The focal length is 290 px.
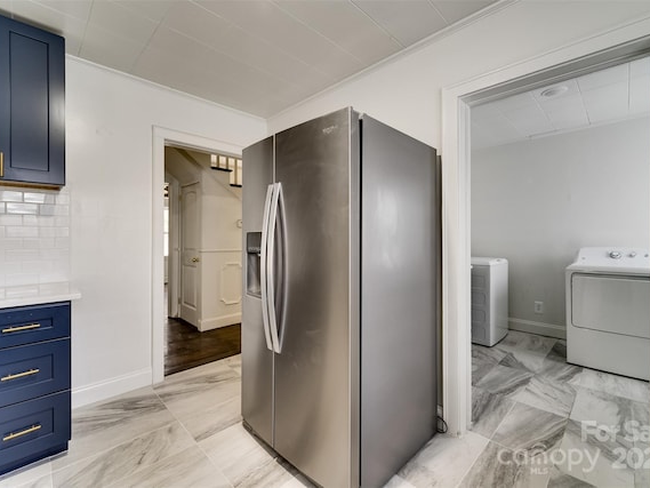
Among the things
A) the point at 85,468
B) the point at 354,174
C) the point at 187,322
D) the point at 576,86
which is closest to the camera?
the point at 354,174

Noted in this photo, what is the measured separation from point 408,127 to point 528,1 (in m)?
0.84

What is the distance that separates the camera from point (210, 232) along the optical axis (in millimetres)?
4027

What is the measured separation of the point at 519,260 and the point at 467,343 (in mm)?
2504

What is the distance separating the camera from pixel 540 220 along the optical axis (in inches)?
137

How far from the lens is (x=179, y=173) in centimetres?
428

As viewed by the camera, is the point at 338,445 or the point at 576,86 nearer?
the point at 338,445

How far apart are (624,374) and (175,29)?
14.2ft

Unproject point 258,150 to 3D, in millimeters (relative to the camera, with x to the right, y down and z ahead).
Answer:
(-376, -536, 1679)

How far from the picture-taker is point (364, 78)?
7.51ft

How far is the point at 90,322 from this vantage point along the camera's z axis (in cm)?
221

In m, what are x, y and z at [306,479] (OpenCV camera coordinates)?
(-0.09, 1.18, 1.46)

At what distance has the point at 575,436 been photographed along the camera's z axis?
172 cm

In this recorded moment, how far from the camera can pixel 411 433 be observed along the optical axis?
1551 mm

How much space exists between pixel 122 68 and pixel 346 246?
7.67 ft

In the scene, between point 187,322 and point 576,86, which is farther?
point 187,322

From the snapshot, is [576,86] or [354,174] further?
[576,86]

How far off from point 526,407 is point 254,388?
190 cm

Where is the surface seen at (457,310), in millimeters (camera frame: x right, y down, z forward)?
(804, 400, 1734)

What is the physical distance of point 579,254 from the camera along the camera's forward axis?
305 centimetres

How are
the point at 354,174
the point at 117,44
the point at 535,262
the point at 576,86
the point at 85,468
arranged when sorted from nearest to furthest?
1. the point at 354,174
2. the point at 85,468
3. the point at 117,44
4. the point at 576,86
5. the point at 535,262

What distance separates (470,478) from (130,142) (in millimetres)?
3159

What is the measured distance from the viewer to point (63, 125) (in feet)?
6.25
